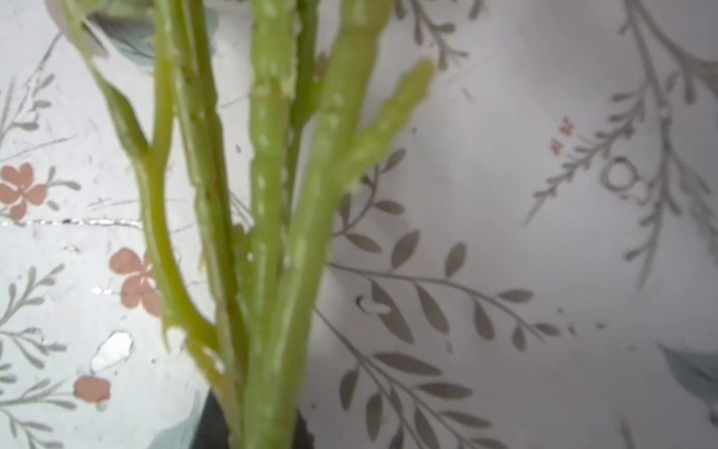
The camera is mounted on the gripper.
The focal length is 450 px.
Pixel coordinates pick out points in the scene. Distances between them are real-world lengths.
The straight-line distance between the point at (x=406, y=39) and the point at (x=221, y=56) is 4cm.
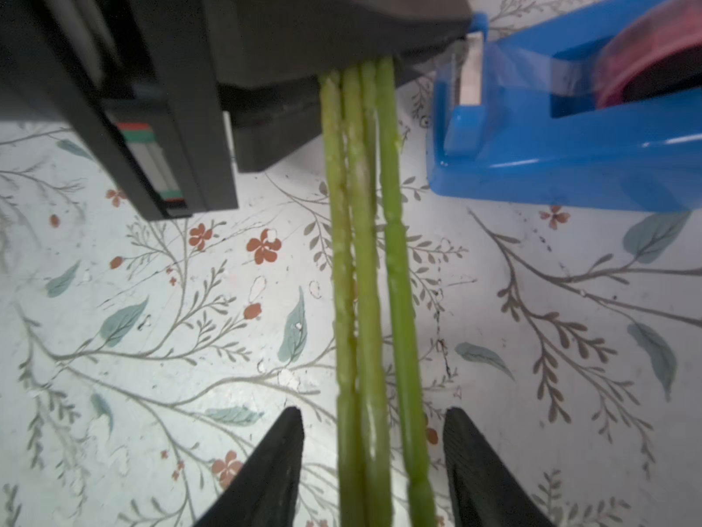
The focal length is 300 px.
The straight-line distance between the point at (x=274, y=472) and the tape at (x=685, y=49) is 14cm.
